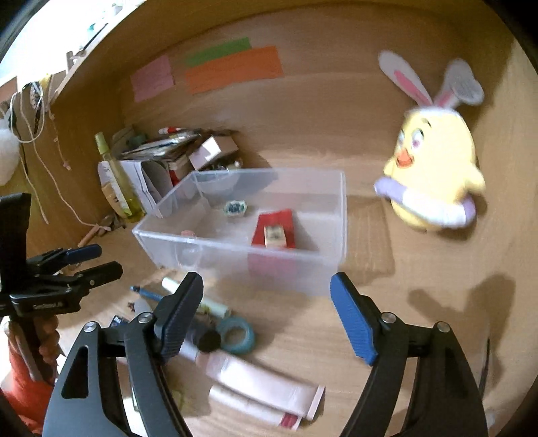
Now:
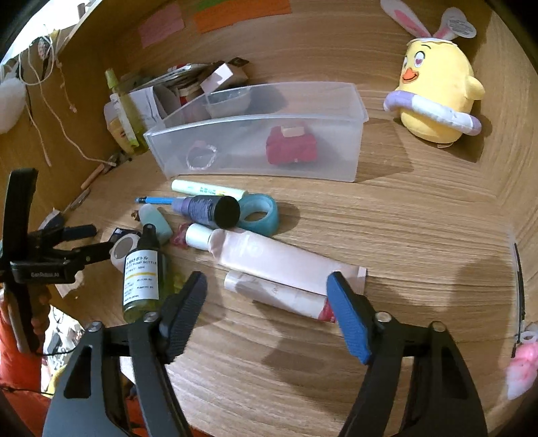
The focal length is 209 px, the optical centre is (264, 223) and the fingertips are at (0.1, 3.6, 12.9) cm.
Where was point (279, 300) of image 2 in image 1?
[250, 412]
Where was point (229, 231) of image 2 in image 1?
[212, 352]
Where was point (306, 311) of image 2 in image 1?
[271, 420]
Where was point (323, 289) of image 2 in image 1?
[285, 404]
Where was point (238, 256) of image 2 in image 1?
[219, 373]
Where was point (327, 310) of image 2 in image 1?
[285, 420]
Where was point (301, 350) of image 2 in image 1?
out of view
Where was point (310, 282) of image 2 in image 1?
[276, 398]
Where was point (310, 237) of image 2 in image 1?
[281, 358]
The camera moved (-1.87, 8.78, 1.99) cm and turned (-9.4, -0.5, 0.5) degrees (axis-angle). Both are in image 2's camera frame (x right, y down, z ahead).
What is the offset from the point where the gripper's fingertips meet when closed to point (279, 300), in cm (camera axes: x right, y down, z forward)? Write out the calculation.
In image 1: (250, 412)
Lens distortion: too large to triangulate
Depth ≈ 12.4 cm
Right of the camera ≈ 0.9 cm
Down from the camera ≈ 4.8 cm
From the fingertips = (right, down, depth) - fingertips = (0.9, 4.8, 12.4) - (0.1, 3.6, 12.9) = (0.8, 1.2, -0.5) cm
Between the fingers? yes
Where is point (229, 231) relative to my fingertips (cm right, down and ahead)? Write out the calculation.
In image 1: (212, 352)
Lens distortion: too large to triangulate
Depth ≈ 16.4 cm
Right of the camera = (x - centre x) · depth / focal length = (229 - 264) · 16.4 / 209 = -2.7 cm
Down from the camera = (y - centre y) · depth / focal length = (231 - 223) · 16.4 / 209 = 0.6 cm
From the fingertips = (right, down, depth) - fingertips = (-2.7, 0.6, 16.4) - (0.1, 3.6, 12.9) = (-2.8, -3.0, 3.5) cm
Between the fingers? no
